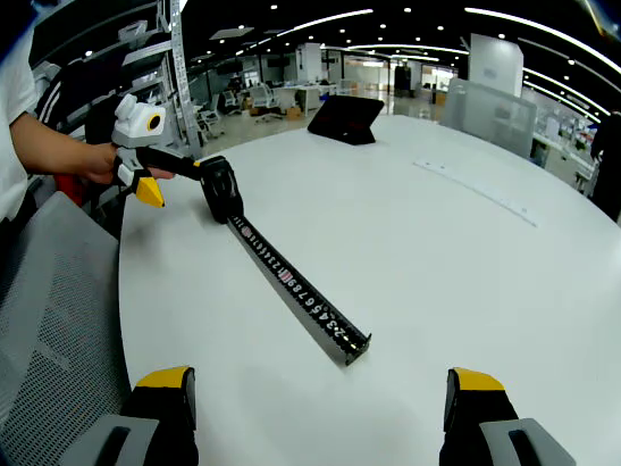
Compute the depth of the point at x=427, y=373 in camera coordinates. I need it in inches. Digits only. 5.8
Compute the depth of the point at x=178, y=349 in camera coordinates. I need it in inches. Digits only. 7.0
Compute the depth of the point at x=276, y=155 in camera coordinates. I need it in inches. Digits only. 20.9
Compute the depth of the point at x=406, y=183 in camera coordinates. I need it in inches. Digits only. 15.1
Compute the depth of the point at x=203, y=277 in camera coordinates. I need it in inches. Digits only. 9.7
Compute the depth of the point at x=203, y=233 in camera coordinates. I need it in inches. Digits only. 12.3
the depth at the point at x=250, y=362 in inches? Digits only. 6.6
